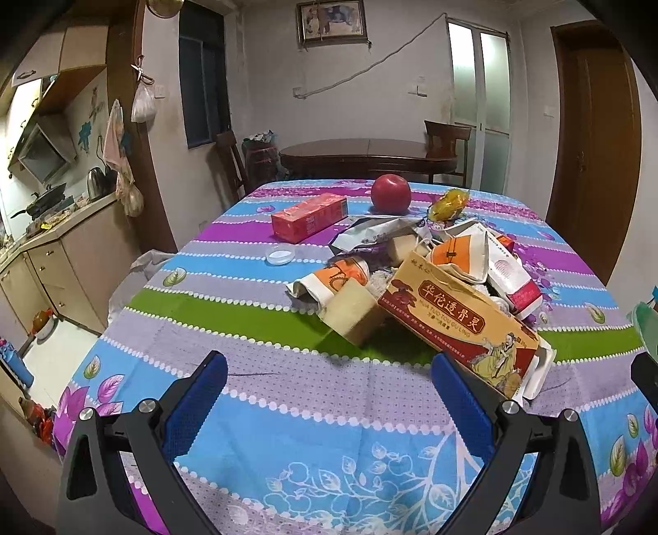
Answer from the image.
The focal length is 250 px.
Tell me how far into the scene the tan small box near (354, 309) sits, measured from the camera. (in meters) From where the picture was taken, the tan small box near (354, 309) is about 0.20m away.
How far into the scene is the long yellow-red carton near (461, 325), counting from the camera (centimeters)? The z-distance from the camera to the long yellow-red carton near (461, 325) is 18cm.
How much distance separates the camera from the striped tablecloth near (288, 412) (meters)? The camera is separated from the striped tablecloth near (288, 412) by 0.17m.
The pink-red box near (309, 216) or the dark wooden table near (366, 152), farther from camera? Comparing the dark wooden table near (366, 152) and the pink-red box near (309, 216), the more distant object is the dark wooden table.
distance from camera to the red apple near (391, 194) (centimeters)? The range from the camera to the red apple near (391, 194) is 45cm.
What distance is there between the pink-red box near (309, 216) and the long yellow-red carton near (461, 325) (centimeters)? Straight-line distance, the pink-red box near (309, 216) to the long yellow-red carton near (461, 325): 29cm.
